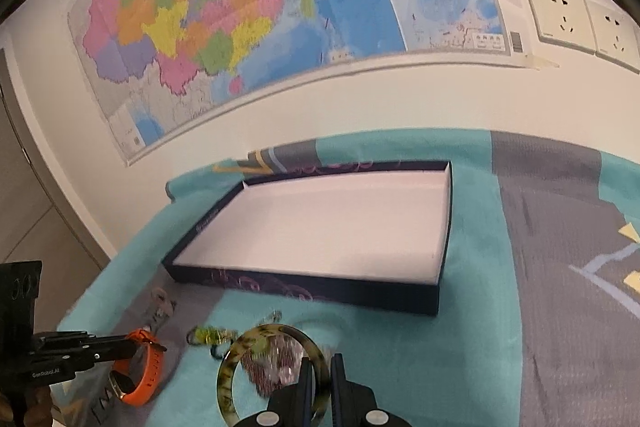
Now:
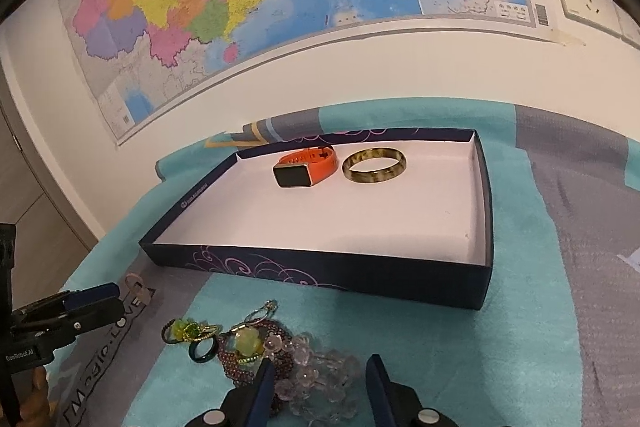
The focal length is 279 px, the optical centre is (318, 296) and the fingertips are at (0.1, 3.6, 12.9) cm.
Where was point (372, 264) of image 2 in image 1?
[352, 281]
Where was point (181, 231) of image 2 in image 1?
[198, 253]
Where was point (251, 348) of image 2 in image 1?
[261, 347]
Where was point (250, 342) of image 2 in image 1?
[260, 343]
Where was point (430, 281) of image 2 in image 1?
[395, 294]
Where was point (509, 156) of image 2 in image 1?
[480, 181]
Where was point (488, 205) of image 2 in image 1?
[447, 231]
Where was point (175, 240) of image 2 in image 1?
[193, 261]
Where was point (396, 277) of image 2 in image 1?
[370, 291]
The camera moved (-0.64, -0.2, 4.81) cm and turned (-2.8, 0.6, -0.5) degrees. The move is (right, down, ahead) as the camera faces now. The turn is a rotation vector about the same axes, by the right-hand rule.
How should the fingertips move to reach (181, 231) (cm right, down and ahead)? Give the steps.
Match in image 1: (198, 253)
Lens distortion: too large to triangulate
Depth by eye ≈ 27.0 cm
Right of the camera ≈ -14.8 cm
Down from the camera ≈ -7.1 cm
From the fingertips = (right, down, depth) − fingertips = (-14.8, -7.1, 27.0) − (0.1, 3.6, 12.9) = (-14.9, -10.7, 14.1) cm
If I closed now, would that point be between the fingertips? no
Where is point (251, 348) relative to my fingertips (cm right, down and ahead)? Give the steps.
Match in image 1: (261, 347)
Lens distortion: small
With the camera's turn undone = (261, 347) rotated by (2.8, -0.6, 0.5) degrees = (258, 333)
Parallax in y = 333 − 348 = -15 px
Pixels from centre = 333 − 296 = 37 px
Depth = (focal length × move down − pixels from centre × move ahead) ÷ parallax = (279 × (-0.2) − 37 × 4.81) ÷ (-15) = (-55.8 − 177.97) ÷ (-15) = -233.77 ÷ (-15) = 15.6 cm
Right of the camera ≈ -3.9 cm
Down from the camera ≈ 3.0 cm
From the fingertips = (right, down, depth) − fingertips = (-3.9, 3.0, 15.6) − (0.1, 3.6, 12.9) = (-4.0, -0.6, 2.7) cm
If I closed now, would that point be between the fingertips? no
